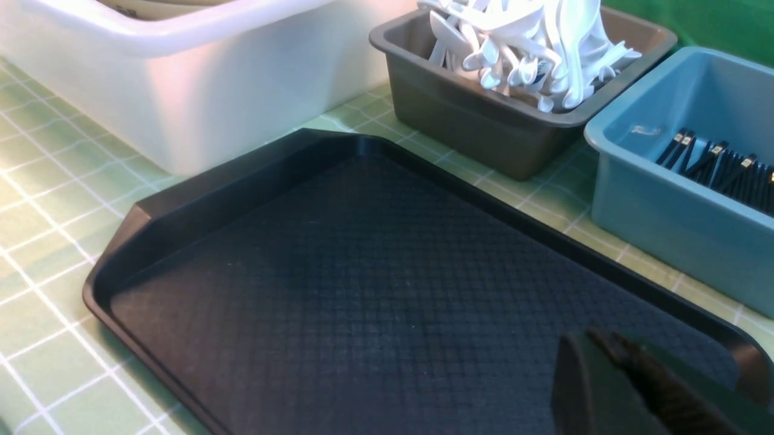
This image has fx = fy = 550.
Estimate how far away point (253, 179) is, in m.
0.45
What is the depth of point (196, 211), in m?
0.42
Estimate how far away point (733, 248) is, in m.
0.41
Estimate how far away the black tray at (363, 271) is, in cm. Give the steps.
True span ≈ 40.6 cm
Edges: (85, 282), (651, 282)
Span in the image = 651 − 85 = 566 px
Depth = focal length × true span / span in the image = 550 × 40.6 / 566 = 39.5 cm
